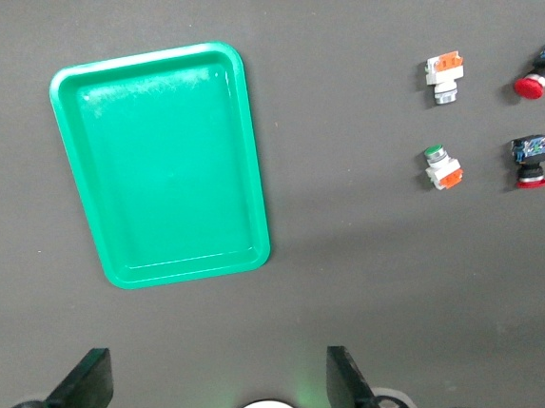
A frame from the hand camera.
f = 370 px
Quick check: the tray at <155, 124> wider than 48 centimeters?
Answer:
Nope
